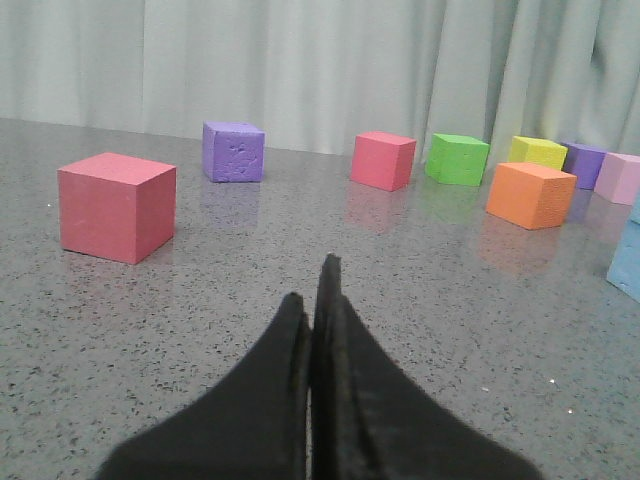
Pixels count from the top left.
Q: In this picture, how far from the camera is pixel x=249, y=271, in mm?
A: ~366 millimetres.
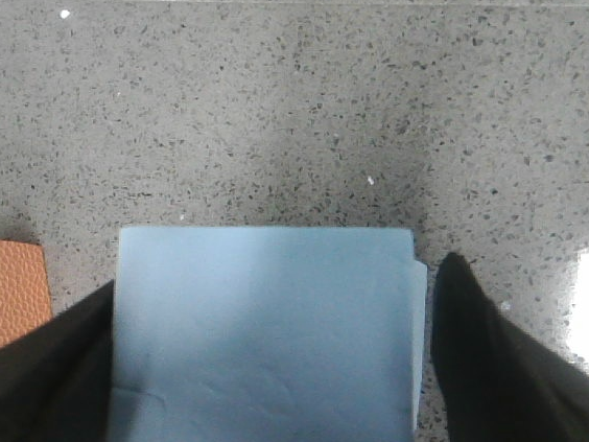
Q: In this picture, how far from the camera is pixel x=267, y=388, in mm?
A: ~93 millimetres.
